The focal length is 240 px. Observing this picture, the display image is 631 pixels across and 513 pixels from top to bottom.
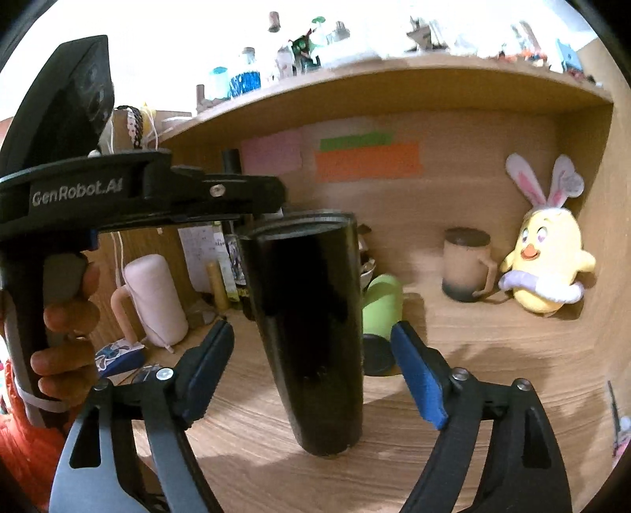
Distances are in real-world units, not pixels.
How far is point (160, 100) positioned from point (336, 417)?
0.65 m

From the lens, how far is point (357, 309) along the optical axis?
0.419 ft

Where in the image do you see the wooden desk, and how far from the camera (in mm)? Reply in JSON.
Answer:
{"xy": [493, 355], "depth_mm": 244}

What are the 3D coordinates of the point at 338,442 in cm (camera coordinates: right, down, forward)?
(2.1, 14.1, 15.1)

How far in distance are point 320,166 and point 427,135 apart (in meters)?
0.23

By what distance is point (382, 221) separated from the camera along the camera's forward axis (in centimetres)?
47.2

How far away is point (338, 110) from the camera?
355 mm

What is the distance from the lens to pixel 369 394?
0.24 m

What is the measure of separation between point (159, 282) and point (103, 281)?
0.403ft

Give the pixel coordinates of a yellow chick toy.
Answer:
[546, 261]

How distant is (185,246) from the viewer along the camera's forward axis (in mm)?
468

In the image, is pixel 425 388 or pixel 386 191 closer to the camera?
pixel 425 388

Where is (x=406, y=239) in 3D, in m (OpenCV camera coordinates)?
(0.192, -0.045, 0.464)

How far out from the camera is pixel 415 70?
0.599 feet

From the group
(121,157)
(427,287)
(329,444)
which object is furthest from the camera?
(427,287)

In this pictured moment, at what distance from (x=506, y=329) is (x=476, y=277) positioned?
4.16 inches

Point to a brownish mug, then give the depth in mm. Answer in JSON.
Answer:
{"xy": [467, 264], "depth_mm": 344}

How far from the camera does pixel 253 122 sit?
0.37 metres

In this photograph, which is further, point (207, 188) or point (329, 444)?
point (329, 444)

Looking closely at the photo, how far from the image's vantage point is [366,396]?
9.58 inches
